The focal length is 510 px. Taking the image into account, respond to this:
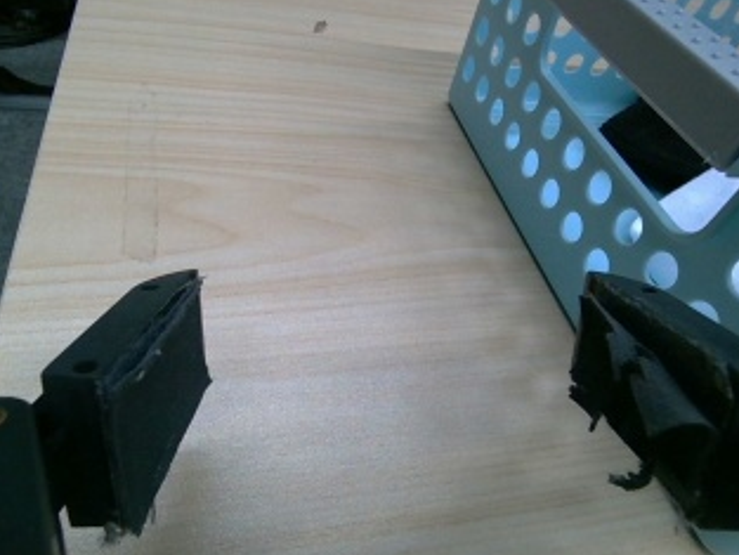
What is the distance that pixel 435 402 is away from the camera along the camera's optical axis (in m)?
0.141

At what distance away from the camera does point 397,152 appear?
21.2cm

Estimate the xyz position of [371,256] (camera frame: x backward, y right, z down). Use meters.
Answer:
(-0.171, 0.001, -0.007)

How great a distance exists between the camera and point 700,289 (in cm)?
12.1

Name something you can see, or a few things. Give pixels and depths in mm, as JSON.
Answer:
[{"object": "wooden table", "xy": [319, 230], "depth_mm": 173}]

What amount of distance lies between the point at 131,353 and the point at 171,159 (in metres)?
0.128

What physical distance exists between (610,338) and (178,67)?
20.4 centimetres

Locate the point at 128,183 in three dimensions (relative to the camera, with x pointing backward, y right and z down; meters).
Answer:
(-0.166, -0.080, -0.031)

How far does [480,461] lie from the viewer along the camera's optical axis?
13.4 centimetres

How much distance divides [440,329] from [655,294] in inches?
3.00

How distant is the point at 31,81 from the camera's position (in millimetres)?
1141

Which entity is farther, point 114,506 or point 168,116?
point 168,116

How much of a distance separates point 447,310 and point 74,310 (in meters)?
0.108

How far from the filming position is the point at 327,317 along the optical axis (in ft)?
0.495

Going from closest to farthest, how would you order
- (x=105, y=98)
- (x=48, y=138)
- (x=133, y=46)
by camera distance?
(x=48, y=138) → (x=105, y=98) → (x=133, y=46)

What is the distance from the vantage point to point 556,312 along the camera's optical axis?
0.572 ft

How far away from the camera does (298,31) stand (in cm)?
25.9

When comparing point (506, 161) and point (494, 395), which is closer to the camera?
point (494, 395)
